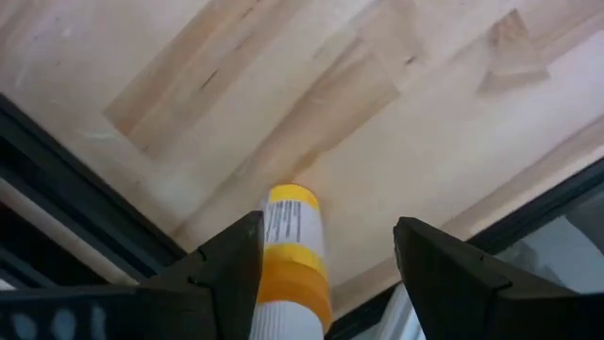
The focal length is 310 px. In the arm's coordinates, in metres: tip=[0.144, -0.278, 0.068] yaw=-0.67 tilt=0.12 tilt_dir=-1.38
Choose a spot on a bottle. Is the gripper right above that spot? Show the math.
Bottle: pixel (290, 255)
Where the gripper would land: (313, 162)
Offset right in the picture ≈ -0.016 m
Offset up in the picture ≈ -0.012 m
Picture right, in the arm's axes = (cos(yaw), sin(yaw)) = (cos(-0.67), sin(-0.67)) = (0.784, -0.621)
Picture up, in the arm's axes = (-sin(yaw), cos(yaw)) = (0.621, 0.784)
Move = offset right × picture right + offset up × picture up = -0.016 × (0.784, -0.621) + (-0.012) × (0.621, 0.784) = (-0.020, 0.001) m
Goal = tip + move = (0.144, -0.278) + (-0.020, 0.001) = (0.124, -0.277) m
Length of the move = √((-0.020)² + 0.001²) = 0.02002 m
Lined up (within 0.02 m)? 0.02002 ≥ 0.02, so no
